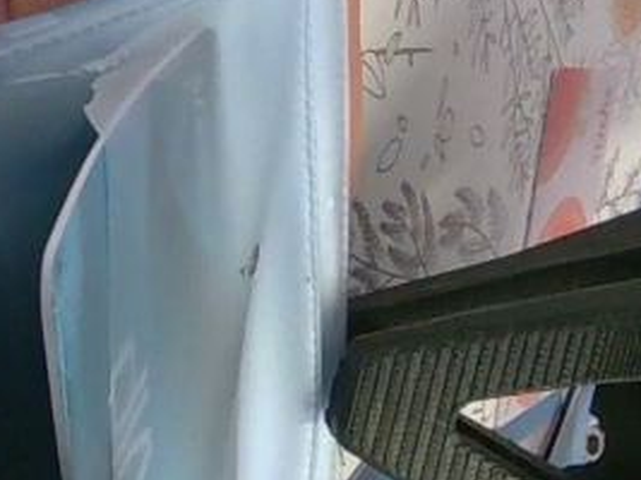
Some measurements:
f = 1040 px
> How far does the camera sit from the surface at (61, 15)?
Its depth is about 3.7 in.
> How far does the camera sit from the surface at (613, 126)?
Its depth is about 11.8 in.
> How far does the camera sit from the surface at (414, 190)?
Its depth is about 7.5 in.
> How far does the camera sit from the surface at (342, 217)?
Its depth is about 5.6 in.
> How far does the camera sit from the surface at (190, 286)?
Its depth is about 4.4 in.
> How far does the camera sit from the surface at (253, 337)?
Its depth is about 5.1 in.
